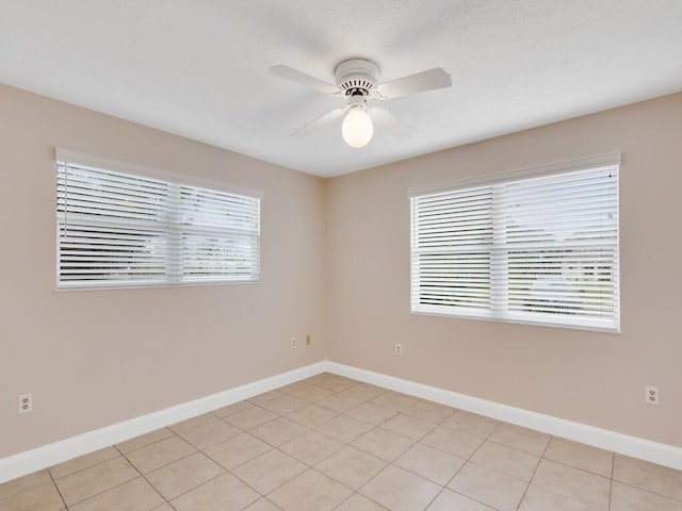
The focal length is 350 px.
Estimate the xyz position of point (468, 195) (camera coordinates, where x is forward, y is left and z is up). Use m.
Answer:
(3.32, -1.20, 0.57)

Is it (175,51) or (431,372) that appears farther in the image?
(431,372)

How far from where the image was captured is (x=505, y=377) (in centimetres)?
303

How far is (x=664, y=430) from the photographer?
92.5 inches

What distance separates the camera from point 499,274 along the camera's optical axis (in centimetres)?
311

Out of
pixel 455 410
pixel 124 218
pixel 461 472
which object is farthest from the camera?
pixel 455 410

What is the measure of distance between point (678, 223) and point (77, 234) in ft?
13.5

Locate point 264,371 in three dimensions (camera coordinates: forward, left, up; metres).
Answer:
(3.75, 0.81, -1.24)

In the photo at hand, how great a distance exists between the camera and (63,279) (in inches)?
96.8

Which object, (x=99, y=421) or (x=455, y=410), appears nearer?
(x=99, y=421)

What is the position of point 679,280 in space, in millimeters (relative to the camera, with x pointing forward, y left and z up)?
(2311, -2227, -165)

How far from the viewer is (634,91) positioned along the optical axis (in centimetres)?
229

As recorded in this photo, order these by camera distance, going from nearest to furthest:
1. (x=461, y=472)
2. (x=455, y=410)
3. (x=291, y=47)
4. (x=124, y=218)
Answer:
(x=291, y=47) < (x=461, y=472) < (x=124, y=218) < (x=455, y=410)

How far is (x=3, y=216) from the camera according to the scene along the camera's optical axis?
87.6 inches

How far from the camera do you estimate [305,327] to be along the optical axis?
4227mm

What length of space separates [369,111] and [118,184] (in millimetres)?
2012

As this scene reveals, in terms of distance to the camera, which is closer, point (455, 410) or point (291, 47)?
point (291, 47)

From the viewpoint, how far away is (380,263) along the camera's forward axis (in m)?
3.97

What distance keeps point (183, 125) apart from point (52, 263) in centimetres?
139

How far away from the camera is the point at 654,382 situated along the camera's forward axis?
7.83 ft

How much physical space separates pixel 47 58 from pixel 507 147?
3.27m

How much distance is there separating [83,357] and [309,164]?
268 centimetres

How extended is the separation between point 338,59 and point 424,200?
199 cm
